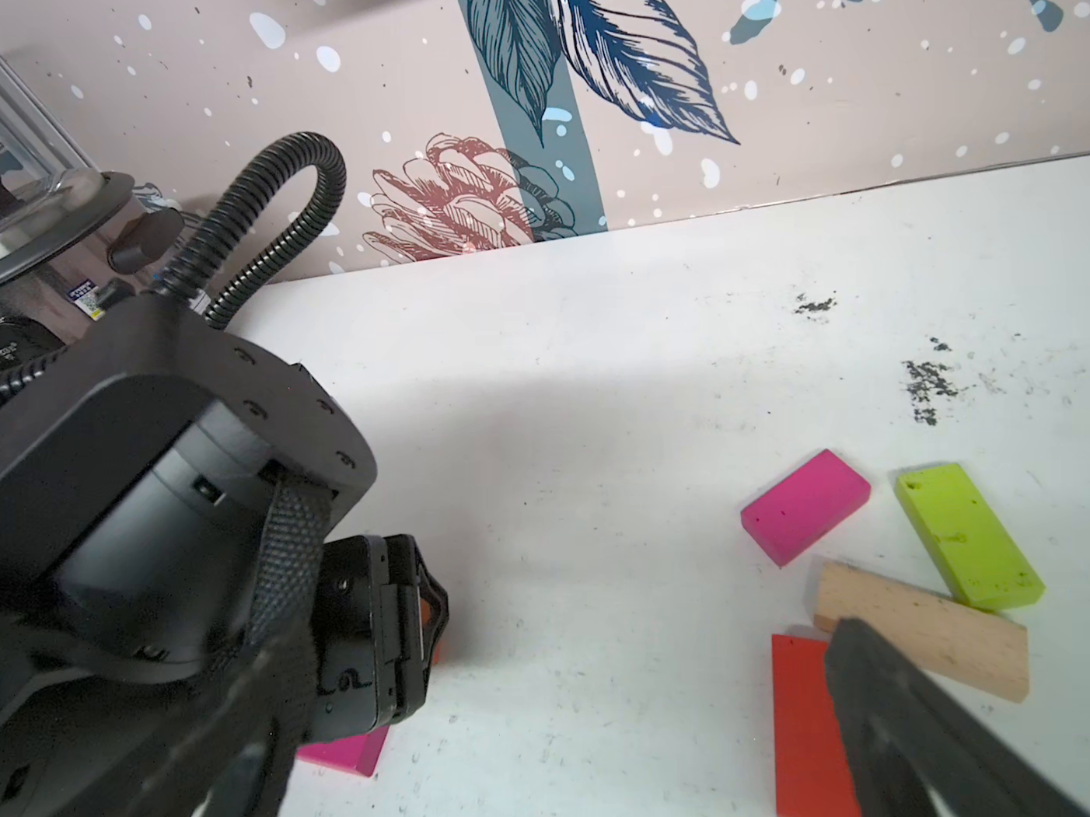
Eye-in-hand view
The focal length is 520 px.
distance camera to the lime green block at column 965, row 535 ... 24 centimeters
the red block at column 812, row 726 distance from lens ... 21 centimeters
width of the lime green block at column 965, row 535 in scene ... 3 centimeters
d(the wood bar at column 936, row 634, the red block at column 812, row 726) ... 6 centimeters
